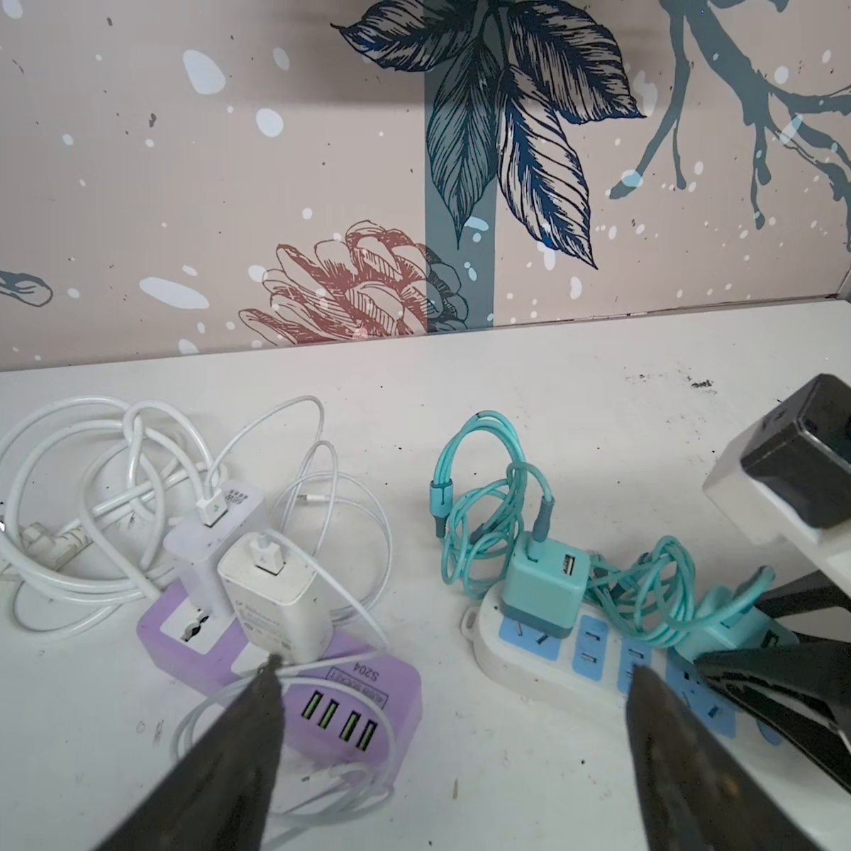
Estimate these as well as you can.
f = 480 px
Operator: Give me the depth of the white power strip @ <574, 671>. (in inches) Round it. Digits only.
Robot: 10
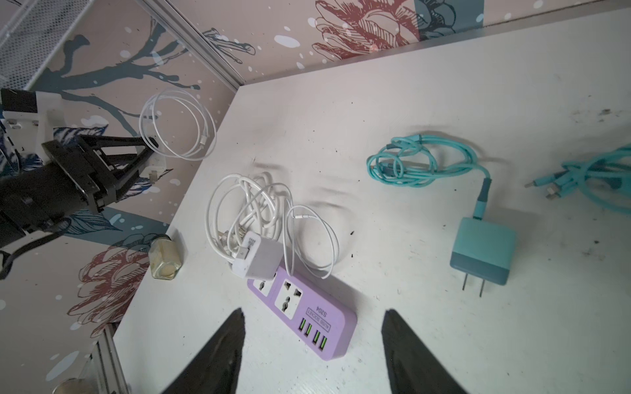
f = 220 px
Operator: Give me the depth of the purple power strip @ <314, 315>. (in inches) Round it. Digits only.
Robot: 10
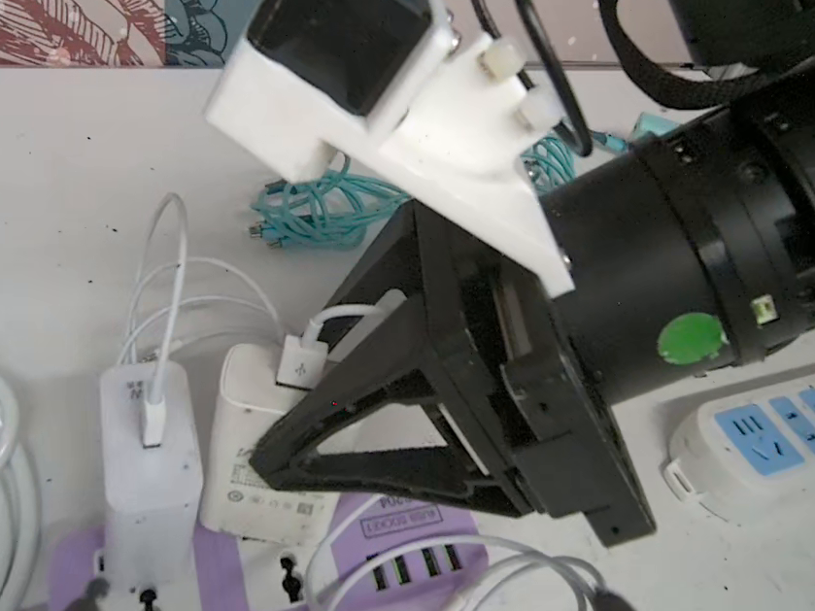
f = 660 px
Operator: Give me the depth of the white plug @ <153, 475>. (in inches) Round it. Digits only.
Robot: 8
